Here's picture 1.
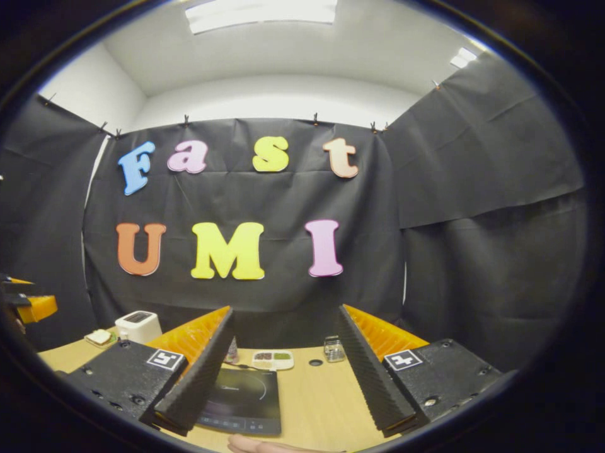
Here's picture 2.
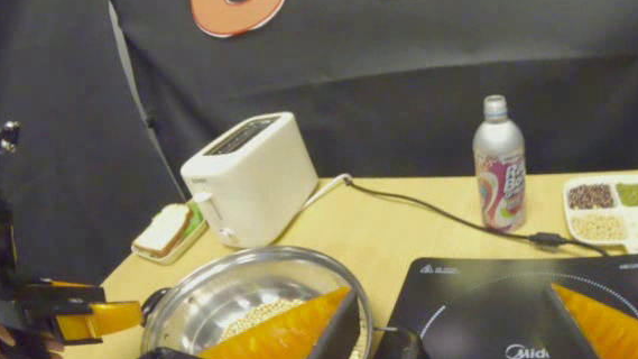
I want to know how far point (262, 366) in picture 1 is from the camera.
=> Its depth is about 552 millimetres.
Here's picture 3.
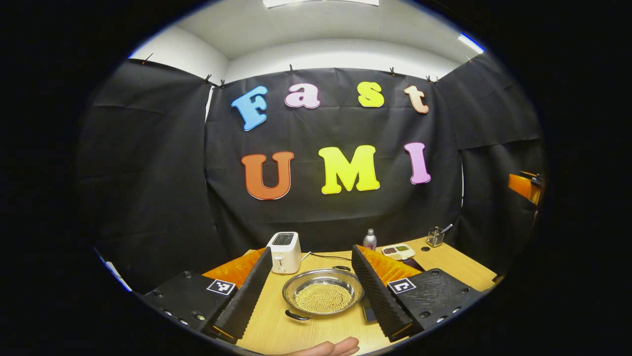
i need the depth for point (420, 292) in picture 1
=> 814 millimetres from the camera.
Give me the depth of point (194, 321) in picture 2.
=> It's roughly 396 millimetres from the lens.
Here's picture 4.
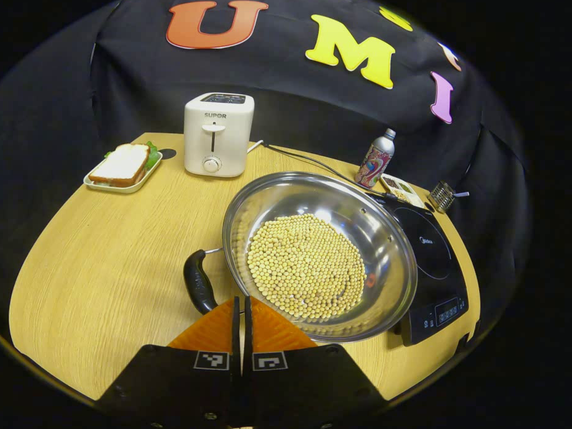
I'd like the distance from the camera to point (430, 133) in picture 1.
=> The depth is 750 millimetres.
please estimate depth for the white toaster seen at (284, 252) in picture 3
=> It's about 530 millimetres away.
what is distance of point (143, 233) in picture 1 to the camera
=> I'd say 840 millimetres.
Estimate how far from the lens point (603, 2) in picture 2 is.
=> I'd say 387 millimetres.
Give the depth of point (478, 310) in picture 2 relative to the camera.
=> It's roughly 288 millimetres from the lens.
